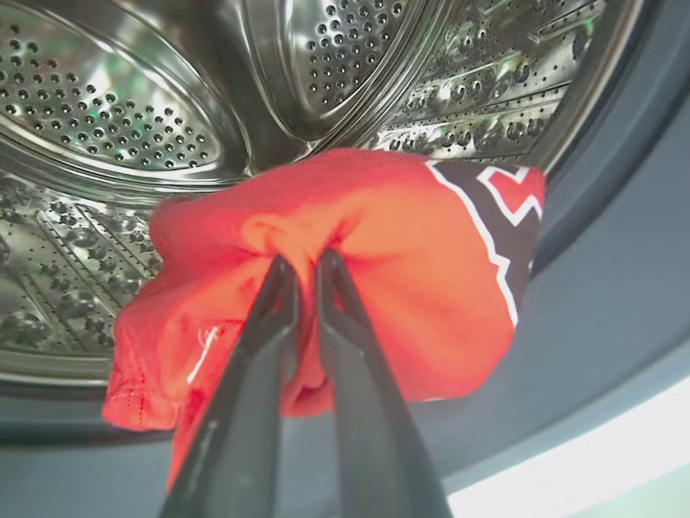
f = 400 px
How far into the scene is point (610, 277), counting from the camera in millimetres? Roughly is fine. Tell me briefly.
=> It's roughly 155 millimetres from the lens.
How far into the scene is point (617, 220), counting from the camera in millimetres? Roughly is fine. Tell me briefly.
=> It's roughly 157 millimetres from the lens.
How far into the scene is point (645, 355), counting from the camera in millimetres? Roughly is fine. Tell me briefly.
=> It's roughly 139 millimetres from the lens.
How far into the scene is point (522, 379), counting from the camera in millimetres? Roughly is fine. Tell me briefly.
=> It's roughly 169 millimetres from the lens.
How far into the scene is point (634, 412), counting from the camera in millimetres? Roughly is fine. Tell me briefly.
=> It's roughly 142 millimetres from the lens.
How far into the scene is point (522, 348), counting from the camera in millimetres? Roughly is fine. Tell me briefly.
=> It's roughly 174 millimetres from the lens.
